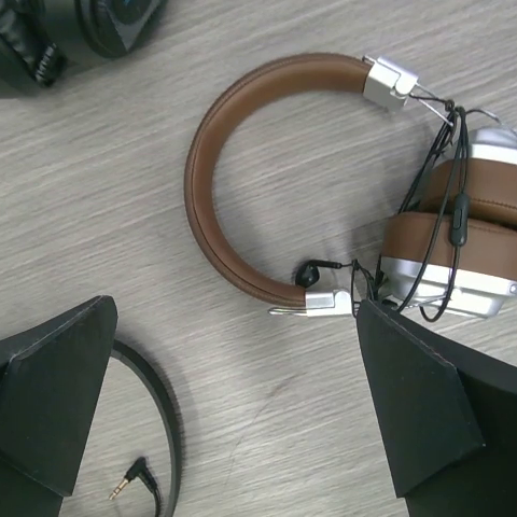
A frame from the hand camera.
Q1. If you index the photo as a matrix with rows counted from the top, does the headphones near [502, 194] sit in a later row than the brown headband near [308, 72]?
A1. yes

Q2. Suppose the image were accidentally flipped horizontally. Would the headphones near [502, 194] then show up to the right or left of the brown headband near [308, 72]?
A2. left

Q3. After a vertical flip (top swapped with bottom), which half of the image would the headphones near [502, 194] be in, left or right?
A3. right

